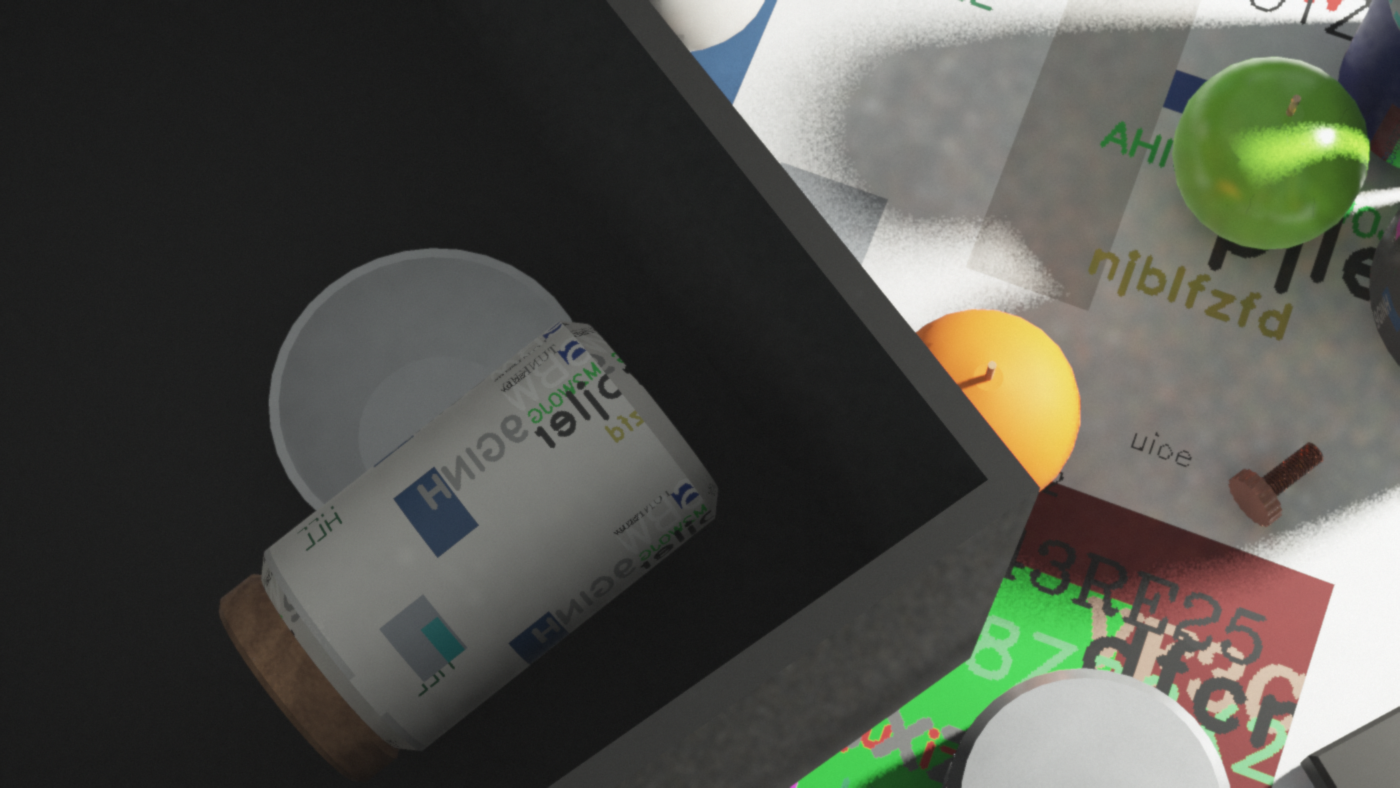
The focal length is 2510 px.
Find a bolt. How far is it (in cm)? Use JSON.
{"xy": [1268, 487], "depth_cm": 79.1}
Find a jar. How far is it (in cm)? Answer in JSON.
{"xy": [468, 552], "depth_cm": 68.8}
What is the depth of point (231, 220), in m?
0.840
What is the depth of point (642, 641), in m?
0.789
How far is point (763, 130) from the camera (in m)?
0.856
